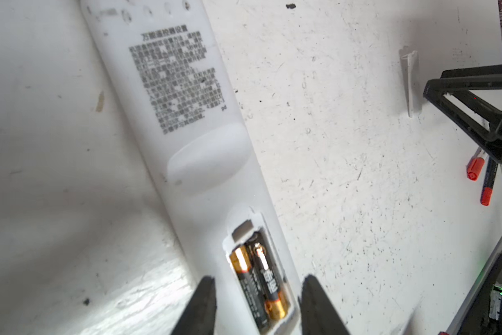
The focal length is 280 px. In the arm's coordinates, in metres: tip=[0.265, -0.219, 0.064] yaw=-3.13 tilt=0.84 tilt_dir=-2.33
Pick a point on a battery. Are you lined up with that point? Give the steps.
Battery: pixel (241, 262)
Spot straight below the gripper: (208, 262)
Offset right in the image: about 0.018 m
Offset up in the image: about -0.004 m
Image right, in the arm's axes = (cos(yaw), sin(yaw)) = (cos(-3.13), sin(-3.13)) = (-1.000, -0.012)
Image up, in the arm's axes = (-sin(yaw), cos(yaw)) = (0.012, -1.000)
Move = offset right * image right + offset up * image up = 0.018 * (-1.000, -0.012) + (-0.004) * (0.012, -1.000) = (-0.018, 0.004) m
Target = tip + move = (0.265, -0.219) + (-0.018, 0.004) = (0.247, -0.215) m
Length of the move = sqrt((-0.018)^2 + 0.004^2) = 0.018 m
Lined up (within 0.02 m)? 0.018 < 0.02, so yes
